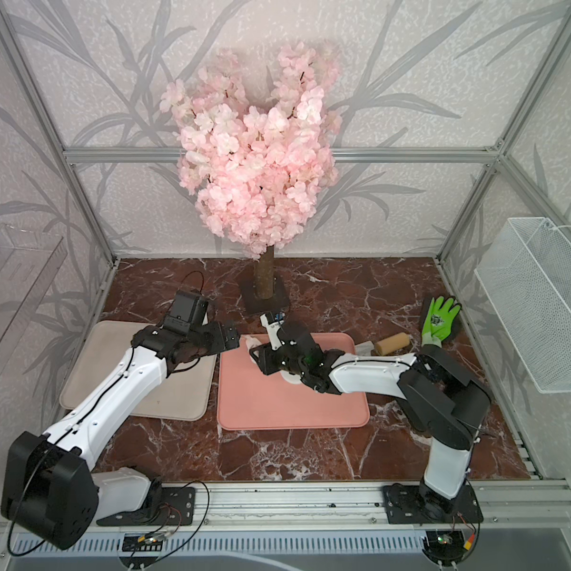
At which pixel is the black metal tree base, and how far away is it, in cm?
(278, 300), 111.0 cm
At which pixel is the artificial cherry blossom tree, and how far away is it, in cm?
(259, 195), 67.9 cm
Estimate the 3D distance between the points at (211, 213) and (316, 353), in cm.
36.4
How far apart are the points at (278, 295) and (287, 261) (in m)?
0.154
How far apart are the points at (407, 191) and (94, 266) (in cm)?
104.8
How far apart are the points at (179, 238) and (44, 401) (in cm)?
62.5
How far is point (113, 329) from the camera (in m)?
1.042
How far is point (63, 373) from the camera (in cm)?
99.9
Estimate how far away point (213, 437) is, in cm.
84.8
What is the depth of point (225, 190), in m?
0.659
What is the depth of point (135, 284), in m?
1.163
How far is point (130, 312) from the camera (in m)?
1.078
